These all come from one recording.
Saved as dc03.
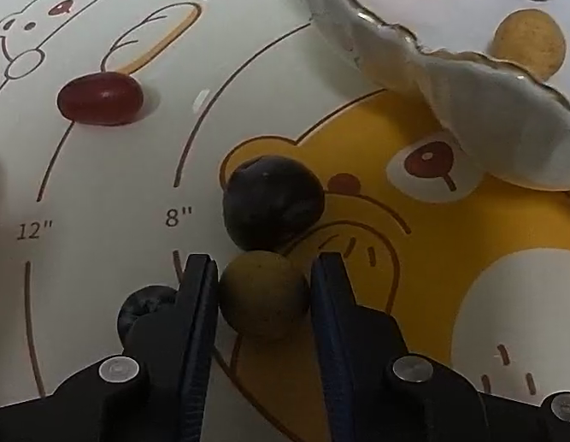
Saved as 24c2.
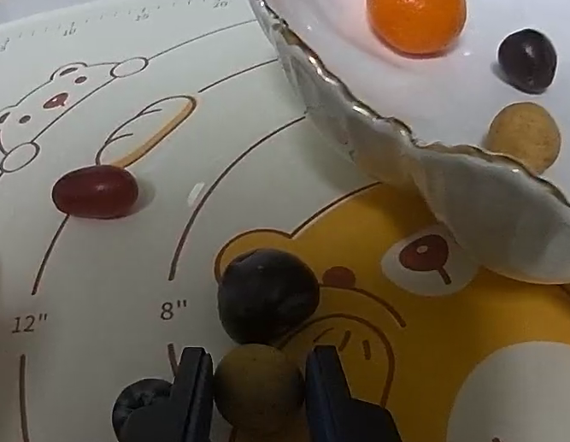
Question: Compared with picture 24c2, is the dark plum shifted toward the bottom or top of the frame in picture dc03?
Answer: top

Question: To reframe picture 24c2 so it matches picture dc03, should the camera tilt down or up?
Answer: down

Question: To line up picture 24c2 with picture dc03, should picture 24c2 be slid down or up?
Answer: up

